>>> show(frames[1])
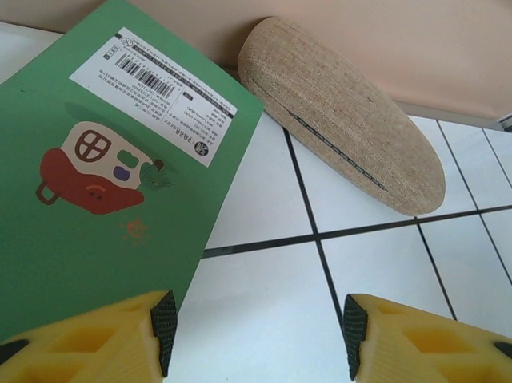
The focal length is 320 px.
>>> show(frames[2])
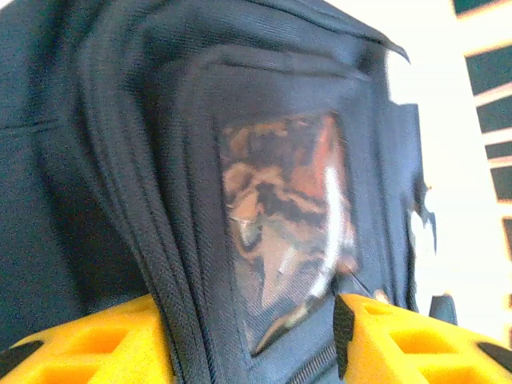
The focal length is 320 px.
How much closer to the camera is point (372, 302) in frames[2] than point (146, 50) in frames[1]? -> 2.5 in
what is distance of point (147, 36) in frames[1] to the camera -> around 5.9 in
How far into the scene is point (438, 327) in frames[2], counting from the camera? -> around 2.8 in
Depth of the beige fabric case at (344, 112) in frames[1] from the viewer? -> around 6.9 in
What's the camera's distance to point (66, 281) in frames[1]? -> around 3.8 in
